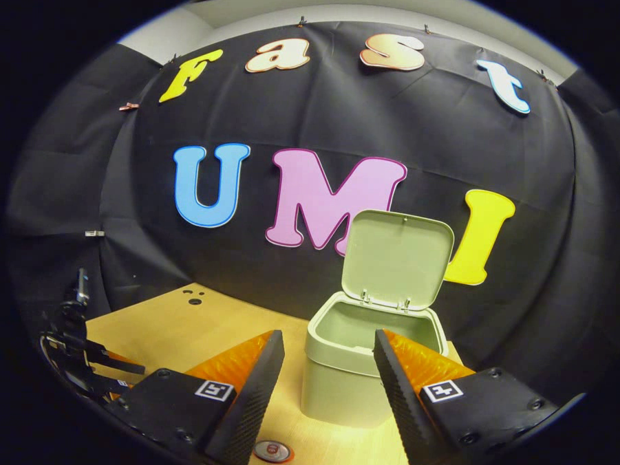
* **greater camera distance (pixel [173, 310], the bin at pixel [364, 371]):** Pixel [173, 310].
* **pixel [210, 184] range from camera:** 64.9 cm.
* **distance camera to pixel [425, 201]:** 49.1 cm.
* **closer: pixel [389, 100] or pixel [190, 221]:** Pixel [389, 100].
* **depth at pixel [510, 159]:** 38.0 cm.
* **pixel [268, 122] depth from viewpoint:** 56.5 cm.
